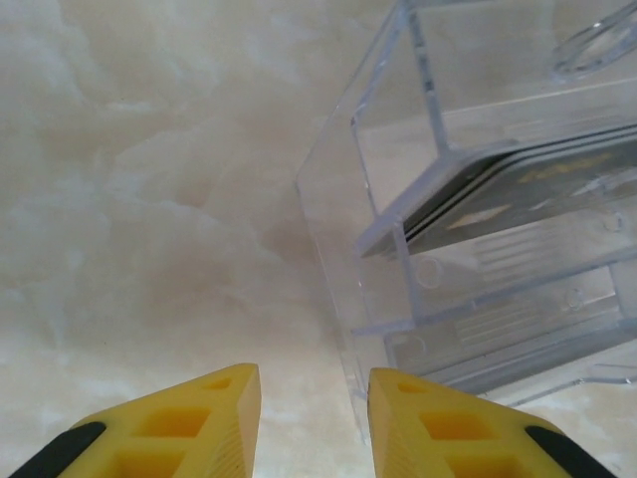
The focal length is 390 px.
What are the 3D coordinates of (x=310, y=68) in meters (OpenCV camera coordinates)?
(-0.001, -0.067, 0.150)

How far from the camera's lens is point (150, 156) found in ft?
0.449

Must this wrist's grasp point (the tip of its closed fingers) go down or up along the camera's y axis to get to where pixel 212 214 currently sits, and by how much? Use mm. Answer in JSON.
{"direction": "up", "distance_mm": 44}

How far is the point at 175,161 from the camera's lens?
0.138 metres

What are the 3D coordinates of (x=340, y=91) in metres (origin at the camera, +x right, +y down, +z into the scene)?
(0.011, -0.059, 0.152)

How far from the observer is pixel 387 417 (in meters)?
0.073

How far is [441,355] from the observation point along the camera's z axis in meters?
0.147

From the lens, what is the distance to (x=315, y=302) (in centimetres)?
14.3

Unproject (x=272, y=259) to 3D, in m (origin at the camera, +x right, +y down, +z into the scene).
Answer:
(-0.014, 0.006, 0.141)

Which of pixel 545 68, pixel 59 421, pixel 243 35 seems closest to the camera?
pixel 59 421

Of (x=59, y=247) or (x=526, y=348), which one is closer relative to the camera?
(x=59, y=247)

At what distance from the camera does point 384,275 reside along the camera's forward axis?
0.144m

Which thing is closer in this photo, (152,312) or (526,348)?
(152,312)

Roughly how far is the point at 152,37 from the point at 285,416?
5.67 inches

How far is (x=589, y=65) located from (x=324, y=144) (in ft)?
0.417

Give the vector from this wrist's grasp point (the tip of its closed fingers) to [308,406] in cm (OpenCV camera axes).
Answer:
(-0.2, 2.4, 4.5)

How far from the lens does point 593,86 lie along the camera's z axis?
170 millimetres

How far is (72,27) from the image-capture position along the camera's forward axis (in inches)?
5.34

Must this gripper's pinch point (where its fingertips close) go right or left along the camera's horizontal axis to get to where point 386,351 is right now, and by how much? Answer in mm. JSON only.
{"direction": "right", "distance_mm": 27}

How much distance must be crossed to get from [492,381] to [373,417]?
0.086 meters

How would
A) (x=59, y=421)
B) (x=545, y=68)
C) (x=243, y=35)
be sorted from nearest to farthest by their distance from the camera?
1. (x=59, y=421)
2. (x=243, y=35)
3. (x=545, y=68)

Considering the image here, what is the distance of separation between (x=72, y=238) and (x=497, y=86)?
0.174 metres

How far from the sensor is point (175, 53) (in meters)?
0.141

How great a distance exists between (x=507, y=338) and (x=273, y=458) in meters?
0.099

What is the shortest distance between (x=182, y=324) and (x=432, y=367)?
92mm

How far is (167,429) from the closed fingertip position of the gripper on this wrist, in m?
0.035
